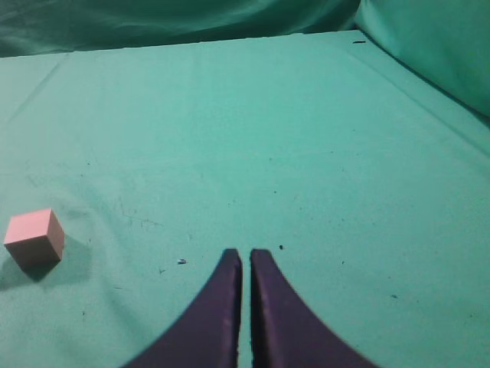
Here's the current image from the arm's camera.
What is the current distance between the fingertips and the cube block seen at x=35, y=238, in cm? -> 19.5 cm.
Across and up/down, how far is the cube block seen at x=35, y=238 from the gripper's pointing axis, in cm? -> Left by 13.7 cm and down by 7.4 cm.
